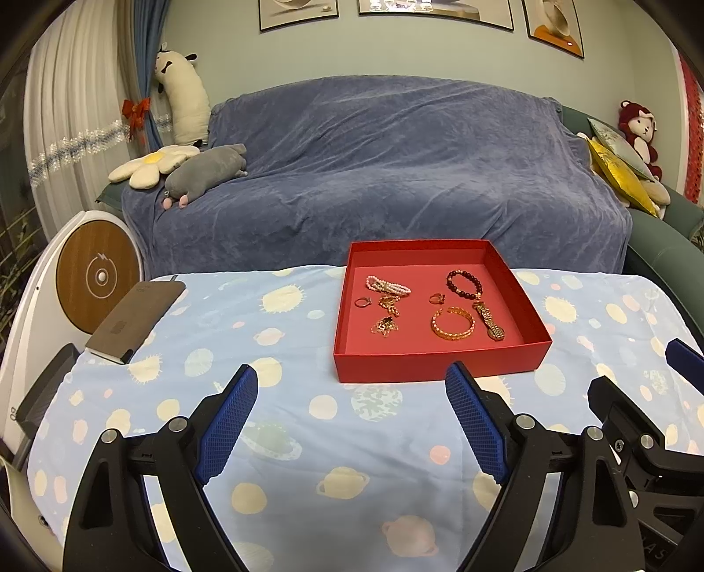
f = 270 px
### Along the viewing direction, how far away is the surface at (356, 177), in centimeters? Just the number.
94.0

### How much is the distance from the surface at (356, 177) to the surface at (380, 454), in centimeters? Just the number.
92.5

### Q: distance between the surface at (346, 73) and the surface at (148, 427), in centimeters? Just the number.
169.4

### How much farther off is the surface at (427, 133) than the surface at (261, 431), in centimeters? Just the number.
78.9

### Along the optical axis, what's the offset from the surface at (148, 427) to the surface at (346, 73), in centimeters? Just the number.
92.5

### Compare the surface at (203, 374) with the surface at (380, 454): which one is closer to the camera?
surface at (380, 454)

